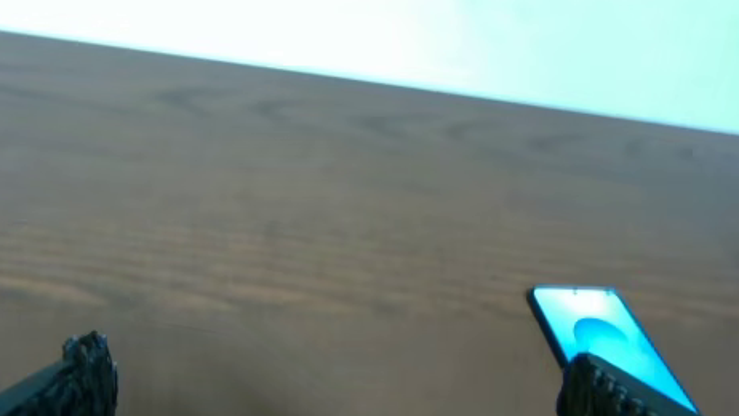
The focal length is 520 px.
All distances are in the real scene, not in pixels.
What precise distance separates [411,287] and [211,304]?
0.14 metres

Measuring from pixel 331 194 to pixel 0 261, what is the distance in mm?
236

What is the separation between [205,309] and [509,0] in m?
0.48

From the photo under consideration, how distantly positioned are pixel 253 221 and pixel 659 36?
1.857ft

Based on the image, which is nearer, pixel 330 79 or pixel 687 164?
pixel 330 79

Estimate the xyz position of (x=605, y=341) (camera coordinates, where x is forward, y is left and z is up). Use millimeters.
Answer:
(361, -159, -90)

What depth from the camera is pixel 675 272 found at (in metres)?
0.46

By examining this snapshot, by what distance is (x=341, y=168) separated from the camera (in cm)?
46.4

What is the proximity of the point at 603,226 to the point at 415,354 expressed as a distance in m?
0.27

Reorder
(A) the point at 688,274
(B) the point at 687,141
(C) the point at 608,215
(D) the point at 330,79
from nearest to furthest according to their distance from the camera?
(A) the point at 688,274
(C) the point at 608,215
(D) the point at 330,79
(B) the point at 687,141

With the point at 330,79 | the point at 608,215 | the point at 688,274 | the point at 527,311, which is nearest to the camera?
the point at 527,311

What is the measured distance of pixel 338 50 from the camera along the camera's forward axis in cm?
58.9

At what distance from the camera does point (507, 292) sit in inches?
15.30

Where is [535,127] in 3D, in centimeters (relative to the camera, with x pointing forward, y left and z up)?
(63.3, -19.7, 9.7)

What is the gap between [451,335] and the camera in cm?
34.3

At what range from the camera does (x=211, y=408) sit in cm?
26.3

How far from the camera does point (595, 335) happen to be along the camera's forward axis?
365 millimetres

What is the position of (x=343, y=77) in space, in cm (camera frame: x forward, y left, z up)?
(61.1, 3.2, 15.4)

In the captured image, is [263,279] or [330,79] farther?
[330,79]

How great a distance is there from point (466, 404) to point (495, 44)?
44.9 cm

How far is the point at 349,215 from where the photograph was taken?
0.41 m

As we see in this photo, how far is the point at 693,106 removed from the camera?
0.73 metres

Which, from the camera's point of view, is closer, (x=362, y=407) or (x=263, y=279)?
(x=362, y=407)
